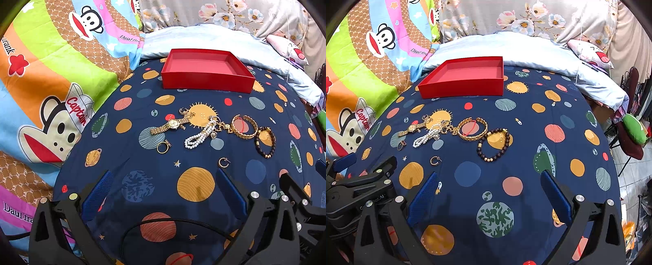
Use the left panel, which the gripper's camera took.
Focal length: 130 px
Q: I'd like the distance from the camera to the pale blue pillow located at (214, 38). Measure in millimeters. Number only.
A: 582
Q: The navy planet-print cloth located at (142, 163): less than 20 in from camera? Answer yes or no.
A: Yes
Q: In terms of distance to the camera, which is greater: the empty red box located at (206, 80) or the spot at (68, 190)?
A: empty red box located at (206, 80)
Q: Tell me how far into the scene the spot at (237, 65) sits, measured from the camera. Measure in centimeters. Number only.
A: 32.7
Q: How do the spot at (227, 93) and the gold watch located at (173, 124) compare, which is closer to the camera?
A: gold watch located at (173, 124)
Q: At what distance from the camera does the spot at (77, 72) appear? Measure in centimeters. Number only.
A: 24.8
